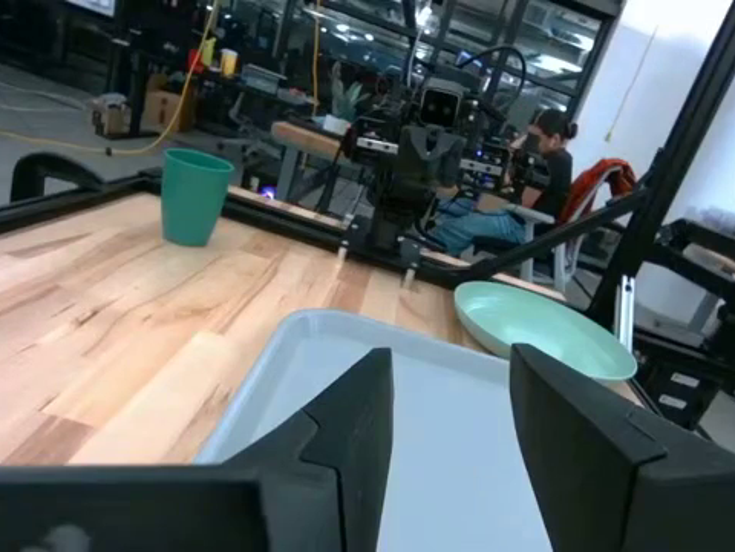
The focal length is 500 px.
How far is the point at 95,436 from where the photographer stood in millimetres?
317

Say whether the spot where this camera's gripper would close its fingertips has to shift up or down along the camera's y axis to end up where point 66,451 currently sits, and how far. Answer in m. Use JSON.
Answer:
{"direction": "down", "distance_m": 0.083}

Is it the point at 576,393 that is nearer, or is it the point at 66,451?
the point at 576,393

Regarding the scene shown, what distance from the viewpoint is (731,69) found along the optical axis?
62.8 cm

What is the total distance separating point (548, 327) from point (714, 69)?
415mm

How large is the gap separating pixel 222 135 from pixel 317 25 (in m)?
1.52

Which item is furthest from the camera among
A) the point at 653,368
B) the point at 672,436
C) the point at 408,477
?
the point at 653,368

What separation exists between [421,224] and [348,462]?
2.429 feet

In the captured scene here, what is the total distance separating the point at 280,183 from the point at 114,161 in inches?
94.46

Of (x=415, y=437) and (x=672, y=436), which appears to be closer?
(x=672, y=436)

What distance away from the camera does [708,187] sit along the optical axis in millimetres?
3964

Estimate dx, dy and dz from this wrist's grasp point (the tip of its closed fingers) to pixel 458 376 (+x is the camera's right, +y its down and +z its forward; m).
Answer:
(0.078, 0.085, 0.407)

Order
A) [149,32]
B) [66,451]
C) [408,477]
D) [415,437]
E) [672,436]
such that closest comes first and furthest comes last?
[672,436]
[66,451]
[408,477]
[415,437]
[149,32]

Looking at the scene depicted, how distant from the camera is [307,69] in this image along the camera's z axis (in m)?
4.49

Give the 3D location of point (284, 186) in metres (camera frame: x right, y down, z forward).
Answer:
(-0.394, -0.428, 2.415)

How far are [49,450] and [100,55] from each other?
19.208 feet

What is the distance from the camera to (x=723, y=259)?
82.2 cm

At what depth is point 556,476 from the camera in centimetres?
7.9

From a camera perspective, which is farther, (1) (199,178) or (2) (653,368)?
(2) (653,368)

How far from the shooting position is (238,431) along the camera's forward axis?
13.31 inches

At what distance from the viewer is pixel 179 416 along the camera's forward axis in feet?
1.16

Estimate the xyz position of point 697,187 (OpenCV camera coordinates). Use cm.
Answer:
(282.4, -75.5, 402.0)

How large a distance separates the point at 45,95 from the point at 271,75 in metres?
2.48

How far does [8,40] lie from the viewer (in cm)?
510.3

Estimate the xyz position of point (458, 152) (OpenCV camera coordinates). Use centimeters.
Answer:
(10.5, -14.1, 56.3)

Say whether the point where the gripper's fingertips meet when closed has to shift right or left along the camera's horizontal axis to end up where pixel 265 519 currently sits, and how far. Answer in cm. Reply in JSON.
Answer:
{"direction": "left", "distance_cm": 2.6}

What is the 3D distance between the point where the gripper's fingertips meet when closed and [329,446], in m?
0.05
